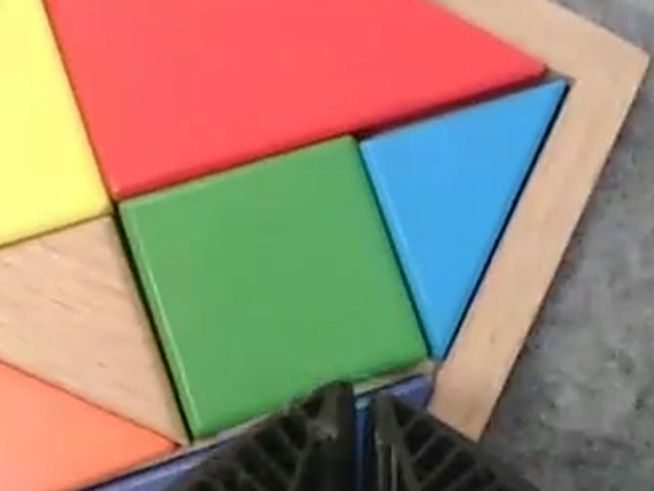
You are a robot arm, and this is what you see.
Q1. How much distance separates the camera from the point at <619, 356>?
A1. Around 5.8 inches

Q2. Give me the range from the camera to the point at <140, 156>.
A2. Around 5.3 inches

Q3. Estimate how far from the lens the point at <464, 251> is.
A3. Around 5.4 inches

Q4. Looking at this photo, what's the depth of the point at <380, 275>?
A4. Around 5.3 inches

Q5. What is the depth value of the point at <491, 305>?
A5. Around 5.4 inches

